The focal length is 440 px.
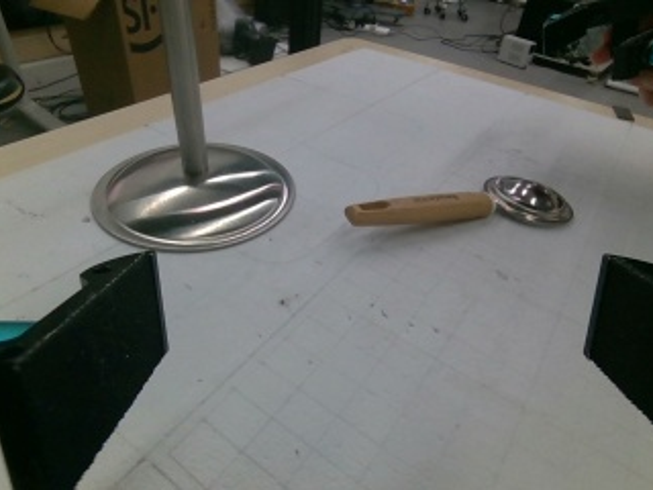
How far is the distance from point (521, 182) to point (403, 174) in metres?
0.102

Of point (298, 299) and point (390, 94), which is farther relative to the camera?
point (390, 94)

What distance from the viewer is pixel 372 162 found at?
15.79 inches

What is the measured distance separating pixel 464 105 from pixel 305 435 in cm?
45.0

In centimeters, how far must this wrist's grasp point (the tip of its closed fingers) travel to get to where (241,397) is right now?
13.0

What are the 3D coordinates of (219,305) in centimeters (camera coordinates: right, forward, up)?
(-6.2, 25.7, -3.5)

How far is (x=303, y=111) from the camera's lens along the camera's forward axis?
18.74 inches

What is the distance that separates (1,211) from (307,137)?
253mm

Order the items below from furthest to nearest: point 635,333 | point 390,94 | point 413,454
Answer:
point 390,94 → point 413,454 → point 635,333

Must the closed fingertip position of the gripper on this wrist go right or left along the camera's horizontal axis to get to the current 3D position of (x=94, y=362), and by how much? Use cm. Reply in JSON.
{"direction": "left", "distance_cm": 4.6}

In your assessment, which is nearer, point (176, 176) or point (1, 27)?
point (176, 176)

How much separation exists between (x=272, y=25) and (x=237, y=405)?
123.24 inches

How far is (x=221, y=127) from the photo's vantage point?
0.429 meters

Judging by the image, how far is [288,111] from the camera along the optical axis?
0.473 metres

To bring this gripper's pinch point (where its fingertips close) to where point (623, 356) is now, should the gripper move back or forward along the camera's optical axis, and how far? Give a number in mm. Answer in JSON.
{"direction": "back", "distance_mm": 31}

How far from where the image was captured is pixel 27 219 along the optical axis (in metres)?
0.302

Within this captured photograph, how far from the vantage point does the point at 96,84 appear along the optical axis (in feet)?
5.386

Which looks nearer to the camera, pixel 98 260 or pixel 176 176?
pixel 98 260

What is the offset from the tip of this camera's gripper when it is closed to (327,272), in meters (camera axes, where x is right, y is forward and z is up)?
(-0.010, 0.171, -0.010)

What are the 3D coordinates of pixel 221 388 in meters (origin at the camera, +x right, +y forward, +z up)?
(-0.051, 0.216, -0.070)

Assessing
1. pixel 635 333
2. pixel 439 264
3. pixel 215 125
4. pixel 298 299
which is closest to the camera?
pixel 635 333

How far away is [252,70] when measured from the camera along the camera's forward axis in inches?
22.23

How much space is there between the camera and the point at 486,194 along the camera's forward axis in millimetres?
341

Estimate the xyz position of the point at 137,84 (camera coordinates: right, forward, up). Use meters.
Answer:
(-0.679, 1.591, 0.576)

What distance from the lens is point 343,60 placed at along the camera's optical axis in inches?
24.52

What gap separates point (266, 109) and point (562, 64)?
9.526 ft

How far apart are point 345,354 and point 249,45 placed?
7.675 ft
